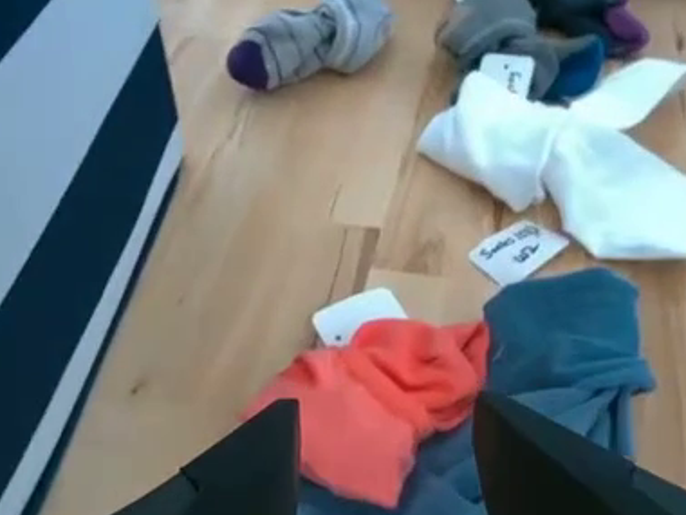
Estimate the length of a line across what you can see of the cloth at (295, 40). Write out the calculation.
Actual size ~ 12.6 cm
Edge pixels: (229, 55), (391, 21)
Apparent size = sqrt((391 - 229)**2 + (55 - 21)**2) = 166 px
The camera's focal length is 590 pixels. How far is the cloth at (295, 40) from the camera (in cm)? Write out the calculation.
Depth = focal length * actual size / apparent size = 590 * 12.6 / 166 = 44.8 cm
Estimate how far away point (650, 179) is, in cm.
33.8
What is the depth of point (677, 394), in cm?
28.0
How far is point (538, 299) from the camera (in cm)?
27.5
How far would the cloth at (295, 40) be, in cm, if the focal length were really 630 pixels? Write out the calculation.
Depth = focal length * actual size / apparent size = 630 * 12.6 / 166 = 47.8 cm
